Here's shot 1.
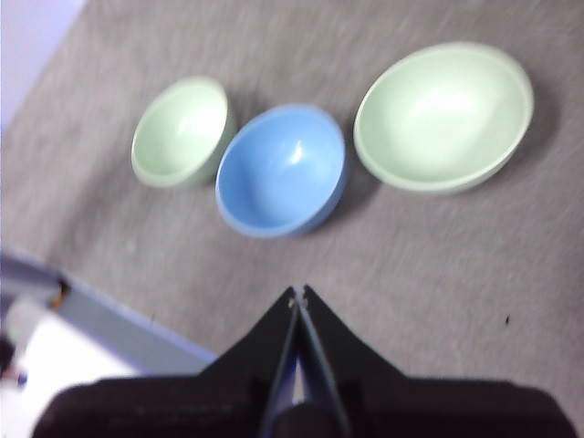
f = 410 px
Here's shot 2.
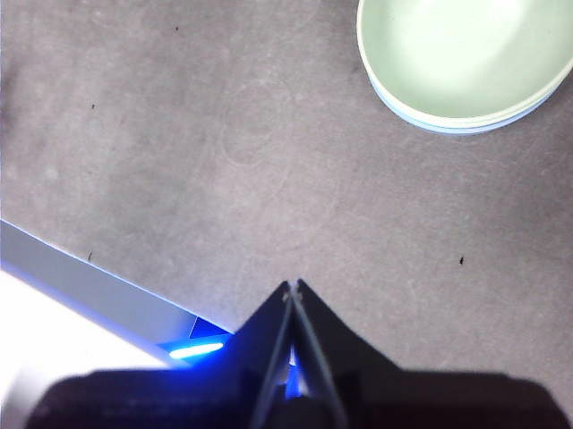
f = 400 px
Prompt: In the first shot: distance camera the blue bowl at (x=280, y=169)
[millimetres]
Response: 460 mm.

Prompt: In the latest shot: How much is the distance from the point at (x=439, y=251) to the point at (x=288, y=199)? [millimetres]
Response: 133 mm.

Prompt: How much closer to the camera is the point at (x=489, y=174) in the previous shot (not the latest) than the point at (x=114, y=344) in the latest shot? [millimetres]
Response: 90 mm.

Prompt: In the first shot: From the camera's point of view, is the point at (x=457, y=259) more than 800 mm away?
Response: No.

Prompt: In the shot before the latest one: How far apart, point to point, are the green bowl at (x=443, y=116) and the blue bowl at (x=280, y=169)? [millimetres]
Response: 177 mm.

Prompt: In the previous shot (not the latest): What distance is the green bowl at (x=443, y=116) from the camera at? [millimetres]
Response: 388 mm.

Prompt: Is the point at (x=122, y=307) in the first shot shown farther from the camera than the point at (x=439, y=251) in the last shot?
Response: Yes.

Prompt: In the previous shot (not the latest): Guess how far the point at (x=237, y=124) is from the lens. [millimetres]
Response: 520 mm.

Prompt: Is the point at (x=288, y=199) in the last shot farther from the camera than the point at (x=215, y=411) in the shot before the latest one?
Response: Yes.

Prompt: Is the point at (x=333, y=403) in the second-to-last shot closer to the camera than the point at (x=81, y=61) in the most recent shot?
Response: Yes.

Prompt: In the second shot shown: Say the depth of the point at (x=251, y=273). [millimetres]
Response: 363 mm.

